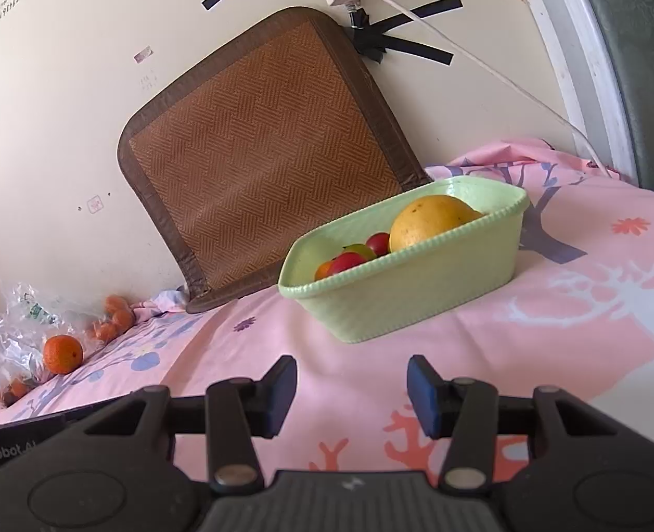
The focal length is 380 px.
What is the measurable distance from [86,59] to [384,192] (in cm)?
54.3

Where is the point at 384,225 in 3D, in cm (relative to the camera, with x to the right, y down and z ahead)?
(5.5, -4.0, 37.2)

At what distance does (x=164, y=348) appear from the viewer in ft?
1.345

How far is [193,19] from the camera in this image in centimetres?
46.5

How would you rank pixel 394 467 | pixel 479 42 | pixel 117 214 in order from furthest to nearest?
pixel 117 214, pixel 479 42, pixel 394 467

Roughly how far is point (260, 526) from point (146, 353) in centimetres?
43.8

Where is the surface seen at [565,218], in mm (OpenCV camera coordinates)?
(196, -40, 276)

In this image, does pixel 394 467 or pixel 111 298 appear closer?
pixel 394 467

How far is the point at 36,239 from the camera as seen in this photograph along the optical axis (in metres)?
0.613

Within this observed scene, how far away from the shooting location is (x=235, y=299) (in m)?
0.493

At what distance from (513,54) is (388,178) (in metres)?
0.264

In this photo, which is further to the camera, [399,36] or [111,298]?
[111,298]

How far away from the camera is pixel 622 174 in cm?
38.2

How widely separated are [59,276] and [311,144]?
0.557m

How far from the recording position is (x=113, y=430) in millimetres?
70

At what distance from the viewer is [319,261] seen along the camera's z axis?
35.5 cm

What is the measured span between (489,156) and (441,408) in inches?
18.02

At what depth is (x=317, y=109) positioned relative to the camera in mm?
482

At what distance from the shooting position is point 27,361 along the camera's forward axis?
50.4 centimetres

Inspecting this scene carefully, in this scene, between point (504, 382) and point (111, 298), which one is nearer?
point (504, 382)

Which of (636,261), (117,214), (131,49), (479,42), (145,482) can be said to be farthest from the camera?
(117,214)

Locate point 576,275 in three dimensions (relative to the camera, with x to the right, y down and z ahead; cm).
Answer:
(15.3, 0.5, 20.4)

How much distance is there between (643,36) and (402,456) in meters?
0.442
